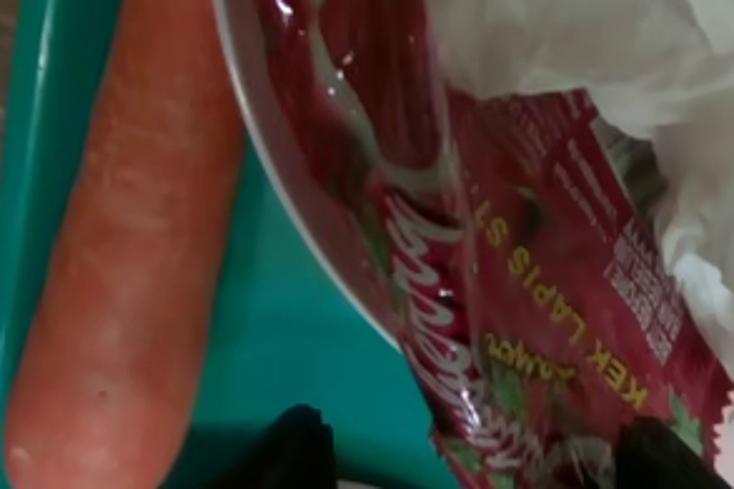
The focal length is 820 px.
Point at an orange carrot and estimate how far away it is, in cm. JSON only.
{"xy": [108, 374], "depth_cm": 12.7}
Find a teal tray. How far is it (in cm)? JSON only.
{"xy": [299, 354], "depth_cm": 15.9}
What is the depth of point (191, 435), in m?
0.175
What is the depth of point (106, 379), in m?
0.127
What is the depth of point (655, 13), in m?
0.097
